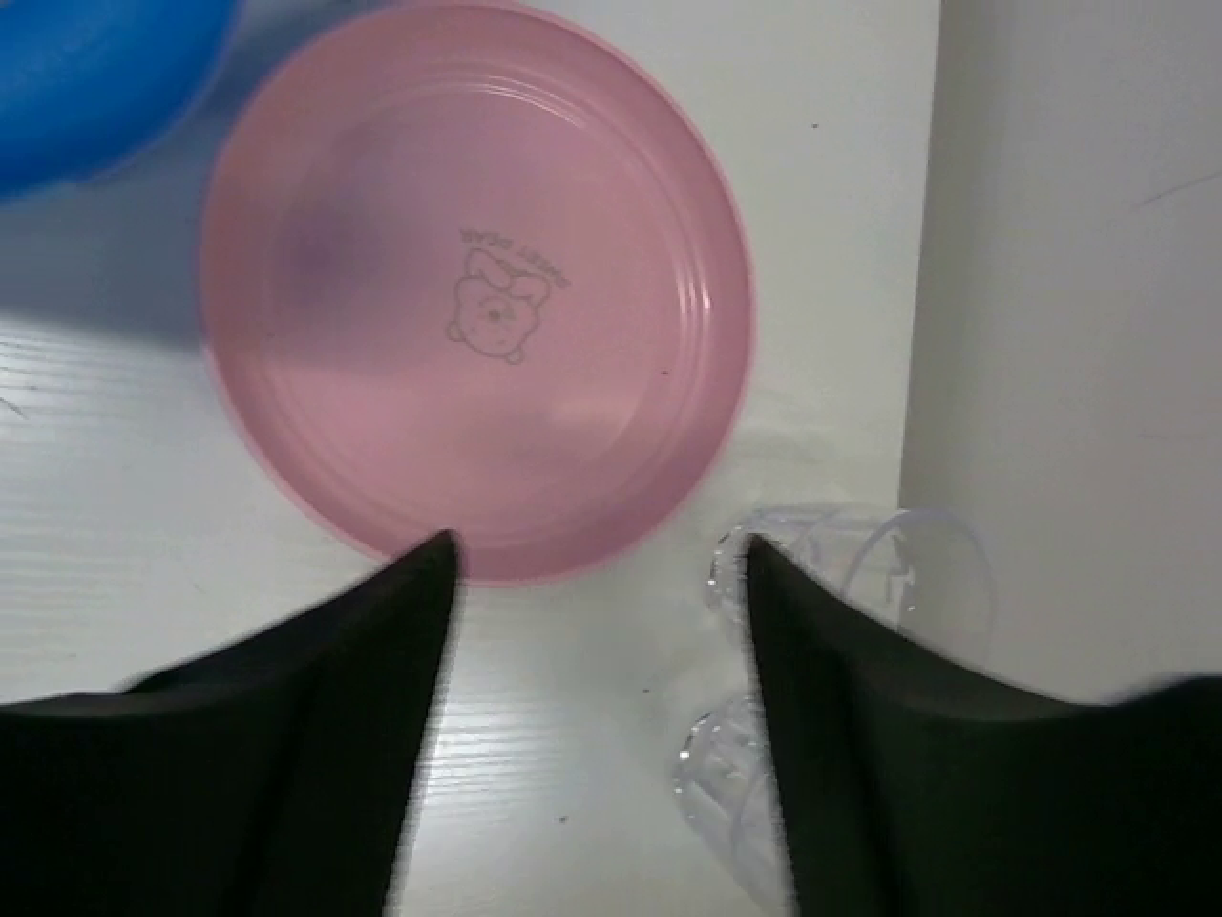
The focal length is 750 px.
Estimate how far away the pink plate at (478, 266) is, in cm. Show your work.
Real size ≈ 19.4 cm
Edge pixels: (205, 315), (749, 271)
Size in pixels = √((749 - 205)² + (315 - 271)²) = 546 px
Depth = focal length × real size / size in pixels = 750 × 19.4 / 546 = 26.6 cm
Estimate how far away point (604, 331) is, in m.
0.297
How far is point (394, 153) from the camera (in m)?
0.256
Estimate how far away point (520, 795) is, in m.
0.293
